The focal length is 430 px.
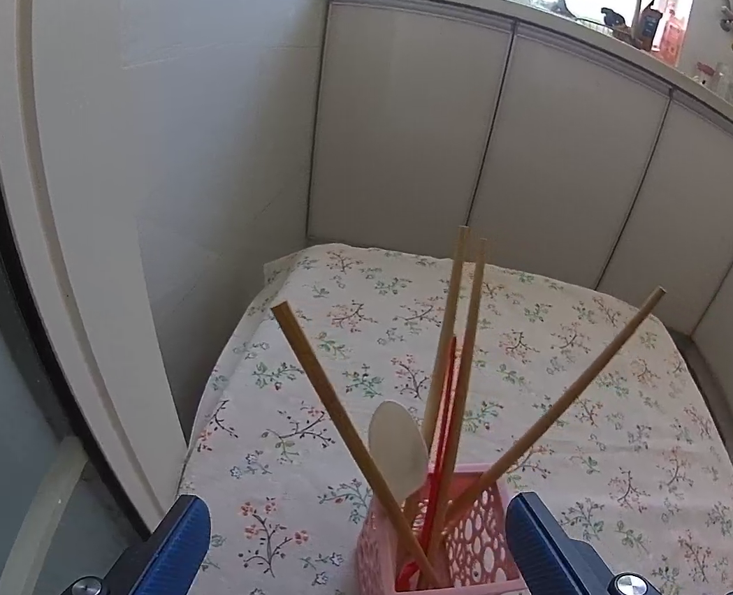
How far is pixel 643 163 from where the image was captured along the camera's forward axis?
0.87 metres

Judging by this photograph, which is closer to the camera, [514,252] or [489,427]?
[489,427]

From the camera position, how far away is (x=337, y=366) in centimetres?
42.3

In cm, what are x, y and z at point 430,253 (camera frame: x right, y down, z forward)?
(16.5, -11.6, 112.0)

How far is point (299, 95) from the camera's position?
0.82 m

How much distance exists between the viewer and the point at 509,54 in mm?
810

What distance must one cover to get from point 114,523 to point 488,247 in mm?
1030

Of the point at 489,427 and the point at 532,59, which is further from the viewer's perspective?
the point at 532,59

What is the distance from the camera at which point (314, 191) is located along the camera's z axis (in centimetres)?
107.6

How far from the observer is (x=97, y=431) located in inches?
6.74

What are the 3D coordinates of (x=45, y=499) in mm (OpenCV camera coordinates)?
(-150, 84, 142)

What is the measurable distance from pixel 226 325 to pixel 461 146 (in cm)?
65.5

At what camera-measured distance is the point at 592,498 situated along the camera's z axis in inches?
12.85

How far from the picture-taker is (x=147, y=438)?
0.23m

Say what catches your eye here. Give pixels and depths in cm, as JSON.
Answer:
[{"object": "pink basket", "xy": [437, 549], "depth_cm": 21.8}, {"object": "white spoon", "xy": [397, 447], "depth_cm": 20.0}]

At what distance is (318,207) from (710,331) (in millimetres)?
1193

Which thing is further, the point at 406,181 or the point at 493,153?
the point at 406,181

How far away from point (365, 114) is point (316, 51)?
19.2 cm
